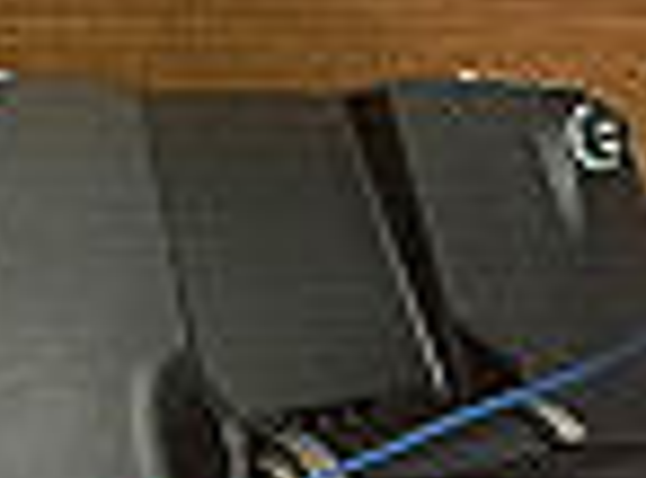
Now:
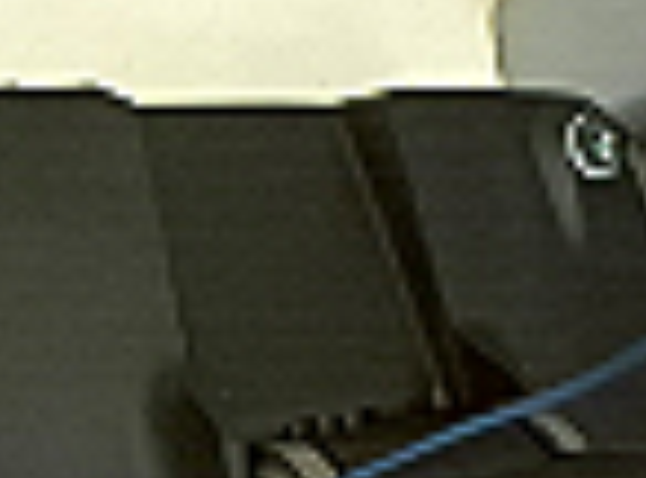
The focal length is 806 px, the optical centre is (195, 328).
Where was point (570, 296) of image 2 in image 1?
[570, 288]
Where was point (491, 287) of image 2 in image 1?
[491, 278]
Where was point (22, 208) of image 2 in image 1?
[23, 195]
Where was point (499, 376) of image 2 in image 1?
[499, 367]
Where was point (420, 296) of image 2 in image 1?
[420, 287]
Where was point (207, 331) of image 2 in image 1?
[208, 321]
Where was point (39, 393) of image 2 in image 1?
[40, 380]
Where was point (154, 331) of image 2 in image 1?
[155, 319]
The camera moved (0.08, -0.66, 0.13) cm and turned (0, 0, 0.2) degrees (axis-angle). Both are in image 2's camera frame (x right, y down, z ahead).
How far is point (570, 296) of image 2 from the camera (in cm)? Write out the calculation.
In image 1: (570, 288)
Lens distortion: small
Without the rotation = (570, 288) rotated by (0, 0, -0.2) degrees = (570, 287)
Disparity in y = 287 - 296 = -9 px, too small to triangulate
Depth ≈ 58.8 cm
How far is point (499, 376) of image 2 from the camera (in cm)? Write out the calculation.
In image 1: (499, 367)
Lens distortion: small
Without the rotation = (499, 367) rotated by (0, 0, -0.2) degrees = (499, 366)
Disparity in y = 366 - 376 = -10 px
Pixels from centre = 366 - 328 = 38 px
Depth = (focal length · move down - pixels from centre · move ahead) / disparity = (806 · (-0.66) - 38 · 0.13) / (-10) = (-531.96 - 4.94) / (-10) = -536.9 / (-10) = 53.7 cm
